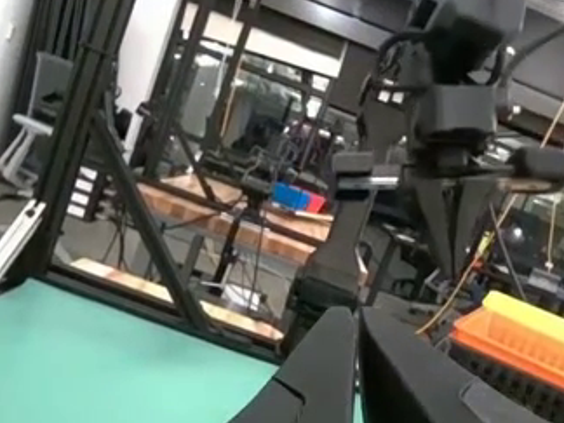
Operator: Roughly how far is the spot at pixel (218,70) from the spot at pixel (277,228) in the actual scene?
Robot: 84.4 in
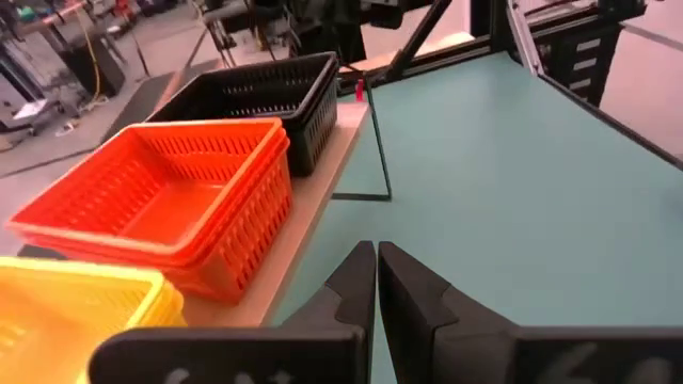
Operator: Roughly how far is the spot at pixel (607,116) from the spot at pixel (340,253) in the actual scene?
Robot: 16.4 in
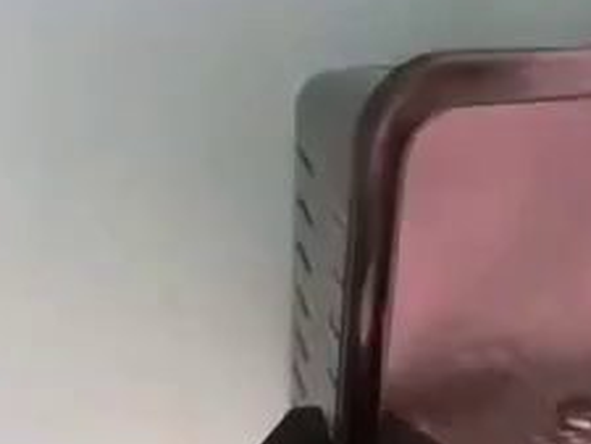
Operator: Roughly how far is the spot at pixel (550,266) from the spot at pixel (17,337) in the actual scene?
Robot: 4.5 in
